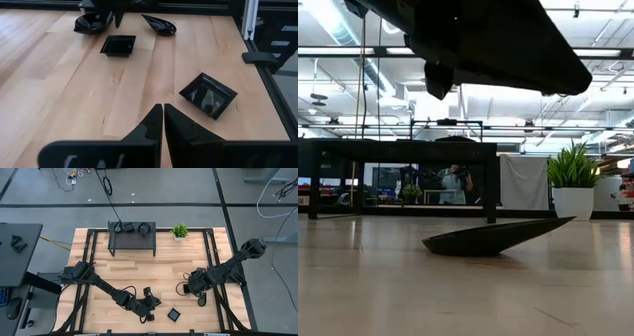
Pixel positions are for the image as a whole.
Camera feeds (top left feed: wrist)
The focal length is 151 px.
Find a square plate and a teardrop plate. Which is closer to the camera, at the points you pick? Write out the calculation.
Square plate: at (208, 95), depth ≈ 22.2 cm
Teardrop plate: at (159, 24), depth ≈ 35.5 cm
Depths: 22.2 < 35.5
Closer to the camera: square plate
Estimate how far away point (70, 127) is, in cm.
20.8
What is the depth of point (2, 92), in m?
0.252
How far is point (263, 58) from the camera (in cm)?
27.8
